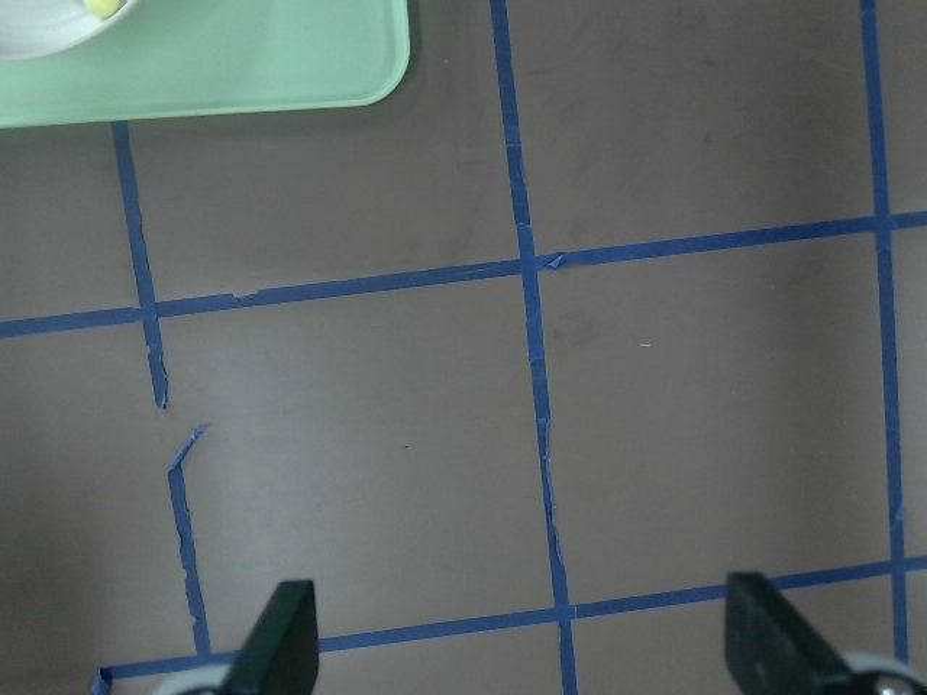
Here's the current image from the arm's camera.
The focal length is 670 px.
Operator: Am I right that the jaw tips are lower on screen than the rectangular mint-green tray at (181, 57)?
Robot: yes
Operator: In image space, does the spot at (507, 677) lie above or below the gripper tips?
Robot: below
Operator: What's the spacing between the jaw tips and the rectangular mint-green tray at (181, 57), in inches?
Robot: 15.4 inches
